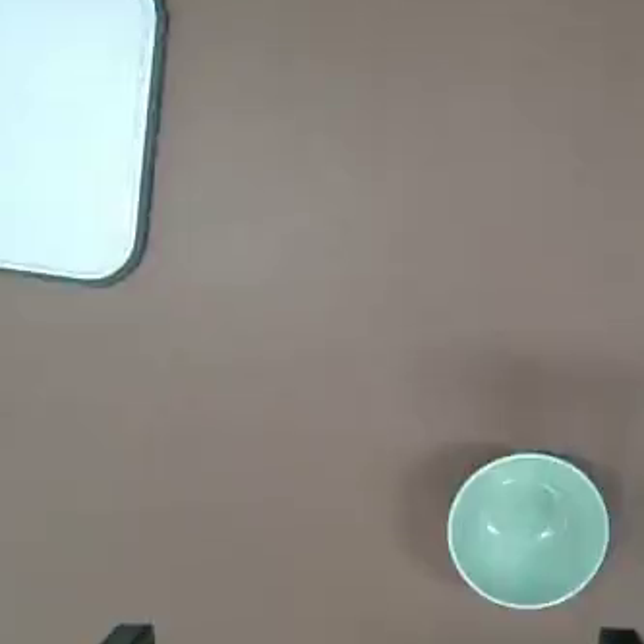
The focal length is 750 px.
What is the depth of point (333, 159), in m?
0.582
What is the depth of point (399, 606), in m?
0.627
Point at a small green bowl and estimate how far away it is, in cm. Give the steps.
Pixel: (528, 530)
Endpoints: (447, 531), (610, 531)
Apparent size = 610 - 447 = 163 px
True size ~ 12.3 cm
Depth = focal length * true size / apparent size = 750 * 12.3 / 163 = 56.6 cm
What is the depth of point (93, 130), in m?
0.577
